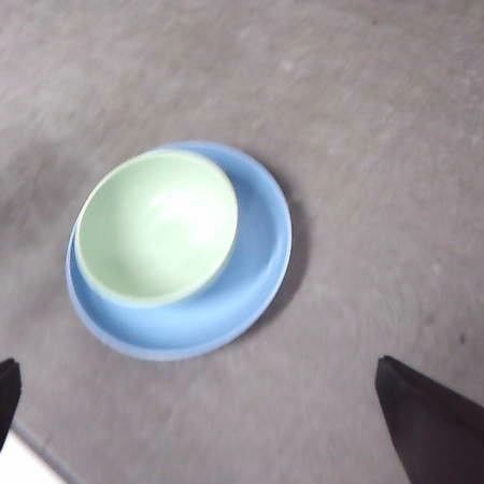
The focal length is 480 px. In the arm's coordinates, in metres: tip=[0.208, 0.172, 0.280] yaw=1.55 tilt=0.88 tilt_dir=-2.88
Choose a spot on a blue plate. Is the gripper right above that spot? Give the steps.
Blue plate: at (190, 327)
Where the gripper would land: (315, 456)
Offset right in the picture ≈ -0.087 m
Offset up in the picture ≈ 0.096 m
Picture right, in the arm's axes = (cos(yaw), sin(yaw)) = (cos(1.55), sin(1.55)) = (0.021, 1.000)
Picture up, in the arm's axes = (-sin(yaw), cos(yaw)) = (-1.000, 0.021)
Move = offset right × picture right + offset up × picture up = -0.087 × (0.021, 1.000) + 0.096 × (-1.000, 0.021) = (-0.098, -0.085) m
New position = tip + move = (0.208, 0.172) + (-0.098, -0.085) = (0.110, 0.087) m
Length of the move = √((-0.098)² + (-0.085)²) = 0.130 m
Lined up (within 0.02 m)? 0.130 ≥ 0.02, so no
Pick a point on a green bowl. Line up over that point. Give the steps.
Green bowl: at (157, 233)
Where the gripper would land: (315, 456)
Offset right in the picture ≈ -0.116 m
Offset up in the picture ≈ 0.183 m
Picture right, in the arm's axes = (cos(yaw), sin(yaw)) = (cos(1.55), sin(1.55)) = (0.021, 1.000)
Picture up, in the arm's axes = (-sin(yaw), cos(yaw)) = (-1.000, 0.021)
Move = offset right × picture right + offset up × picture up = -0.116 × (0.021, 1.000) + 0.183 × (-1.000, 0.021) = (-0.185, -0.112) m
New position = tip + move = (0.208, 0.172) + (-0.185, -0.112) = (0.023, 0.060) m
Length of the move = √((-0.185)² + (-0.112)²) = 0.216 m
Lined up before the move (within 0.02 m)? 0.216 ≥ 0.02, so no
